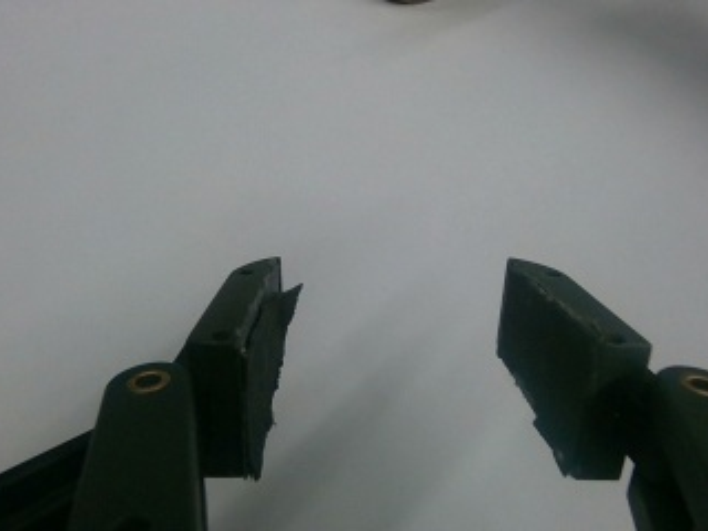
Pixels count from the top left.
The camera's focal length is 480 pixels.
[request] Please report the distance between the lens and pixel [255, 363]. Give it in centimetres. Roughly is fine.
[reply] 8
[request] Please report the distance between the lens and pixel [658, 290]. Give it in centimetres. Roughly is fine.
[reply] 21
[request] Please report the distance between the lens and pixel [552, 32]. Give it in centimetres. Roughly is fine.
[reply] 31
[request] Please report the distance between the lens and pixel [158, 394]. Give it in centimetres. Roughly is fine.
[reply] 7
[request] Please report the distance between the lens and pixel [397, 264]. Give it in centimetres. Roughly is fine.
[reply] 19
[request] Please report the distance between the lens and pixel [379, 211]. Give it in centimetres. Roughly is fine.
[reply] 21
